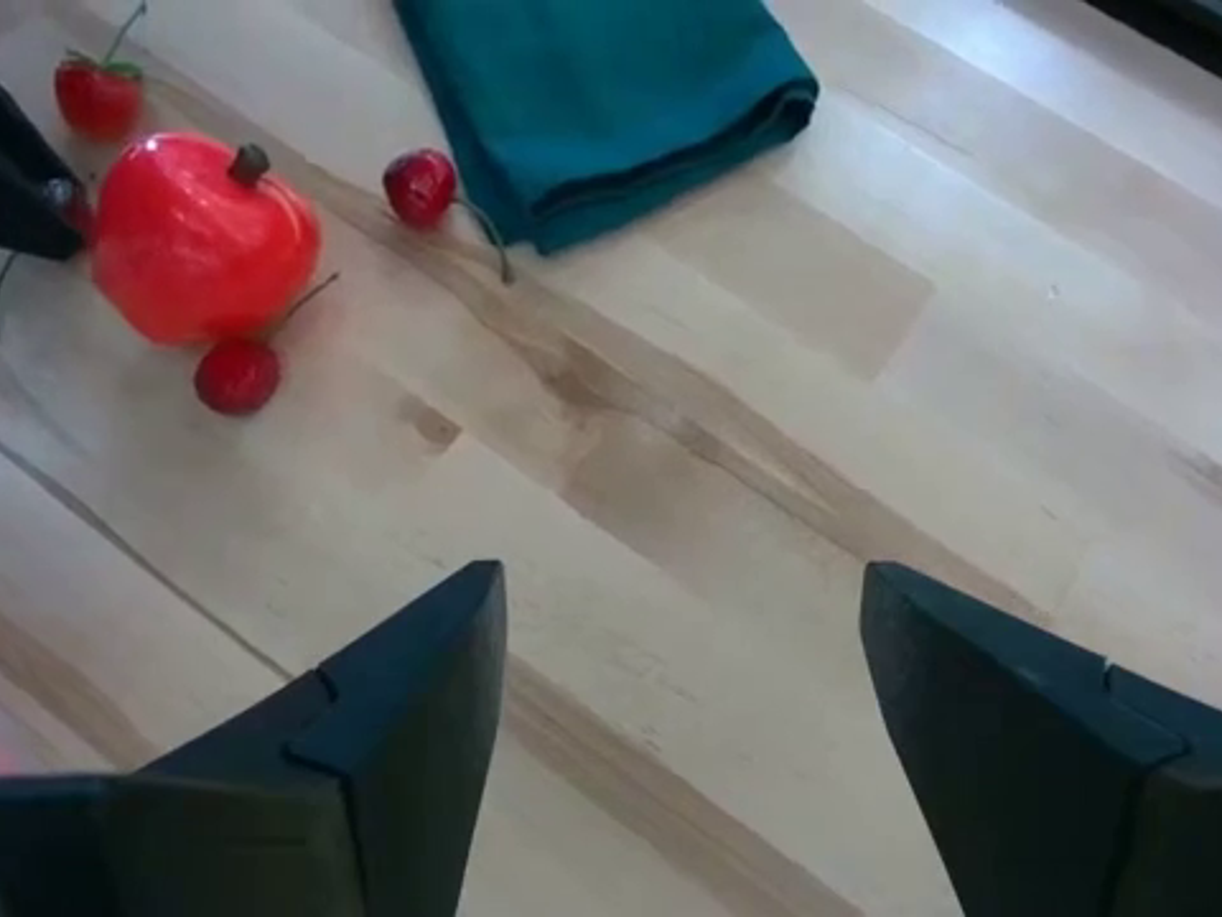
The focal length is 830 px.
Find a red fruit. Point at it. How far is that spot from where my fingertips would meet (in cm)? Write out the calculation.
Where the fingertips would meet: pixel (709, 600), depth: about 10.9 cm
Red fruit: pixel (199, 235), depth: about 21.7 cm
Forward = object depth - fingertip depth = 21.7 - 10.9 = 10.8 cm
Right of the fingertips: about -12.4 cm
Down from the fingertips: about -7.7 cm
Total distance = sqrt(forward^2 + right^2 + down^2) = sqrt(10.8^2 + (-12.4)^2 + (-7.7)^2) = 18.2 cm
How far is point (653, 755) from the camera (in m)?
0.229
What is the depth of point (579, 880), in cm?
21.9
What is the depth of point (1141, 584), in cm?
24.8
